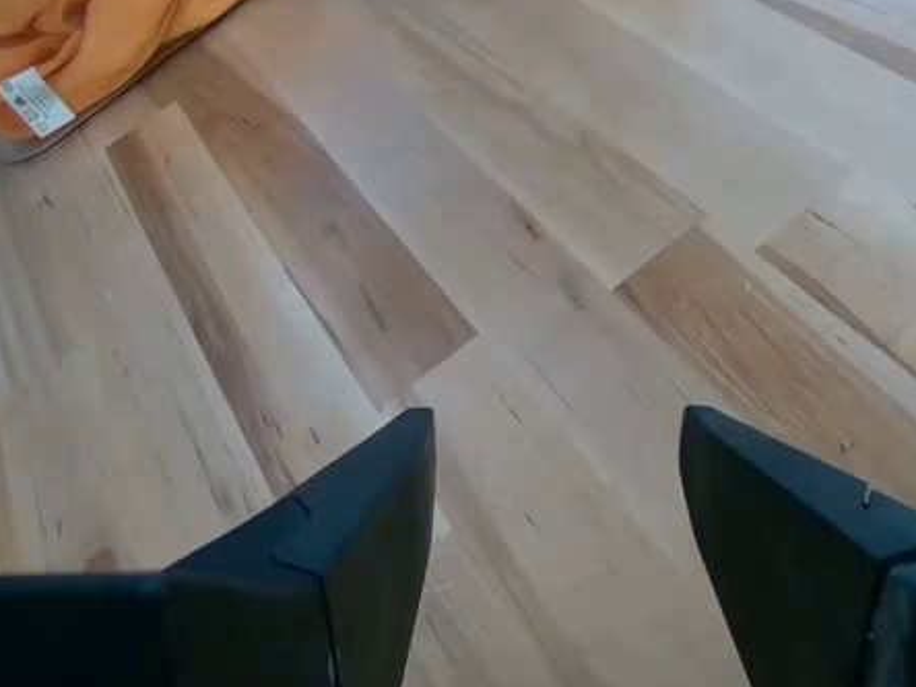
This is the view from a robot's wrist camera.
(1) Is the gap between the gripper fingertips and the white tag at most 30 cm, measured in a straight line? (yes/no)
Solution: no
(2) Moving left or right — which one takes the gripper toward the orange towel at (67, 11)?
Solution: left
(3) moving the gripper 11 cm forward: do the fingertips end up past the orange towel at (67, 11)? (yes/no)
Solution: no
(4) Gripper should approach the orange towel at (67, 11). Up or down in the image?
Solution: up
